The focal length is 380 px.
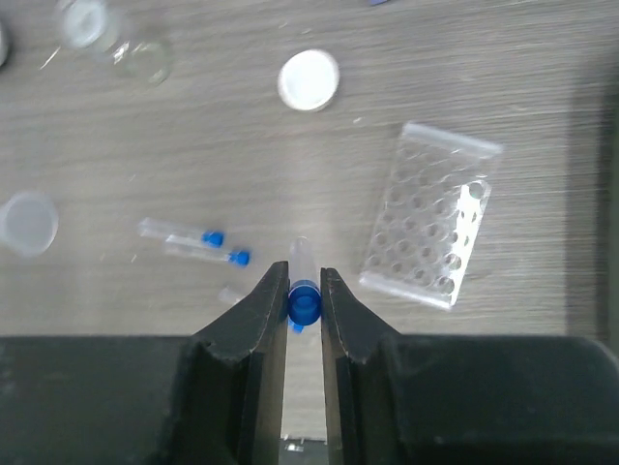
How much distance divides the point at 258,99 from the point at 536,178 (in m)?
0.248

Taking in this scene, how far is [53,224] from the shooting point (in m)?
0.379

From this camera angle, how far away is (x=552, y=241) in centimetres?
31.1

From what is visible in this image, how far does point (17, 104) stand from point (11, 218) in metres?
0.116

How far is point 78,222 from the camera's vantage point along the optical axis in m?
0.375

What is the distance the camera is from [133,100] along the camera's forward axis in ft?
1.182

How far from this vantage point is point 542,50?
305 mm

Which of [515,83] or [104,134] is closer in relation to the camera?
[515,83]

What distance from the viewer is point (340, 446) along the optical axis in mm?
73

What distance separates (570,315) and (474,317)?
0.076m

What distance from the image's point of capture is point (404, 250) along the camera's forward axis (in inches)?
12.94

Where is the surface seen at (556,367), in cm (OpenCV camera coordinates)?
(2.1, 1.2, 3.3)

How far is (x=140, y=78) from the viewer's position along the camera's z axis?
0.359 meters

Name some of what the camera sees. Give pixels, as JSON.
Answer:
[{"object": "clear tube rack", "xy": [429, 227]}]

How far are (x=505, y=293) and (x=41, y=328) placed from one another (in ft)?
1.483

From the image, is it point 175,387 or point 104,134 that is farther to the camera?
point 104,134

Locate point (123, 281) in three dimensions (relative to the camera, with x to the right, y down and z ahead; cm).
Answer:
(-18.5, 4.8, 37.1)

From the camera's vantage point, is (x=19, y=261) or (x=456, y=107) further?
(x=19, y=261)
